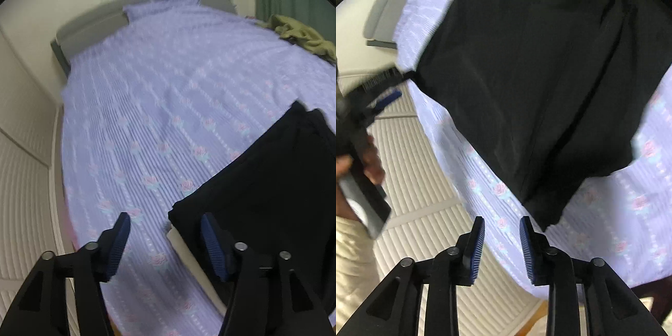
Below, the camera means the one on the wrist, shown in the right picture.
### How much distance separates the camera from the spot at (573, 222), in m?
0.178

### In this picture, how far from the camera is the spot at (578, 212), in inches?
6.8

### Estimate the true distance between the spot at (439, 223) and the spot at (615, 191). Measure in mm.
934

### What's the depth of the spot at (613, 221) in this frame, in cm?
14.6

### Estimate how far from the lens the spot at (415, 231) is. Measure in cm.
73.7

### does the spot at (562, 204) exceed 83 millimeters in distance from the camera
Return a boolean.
true

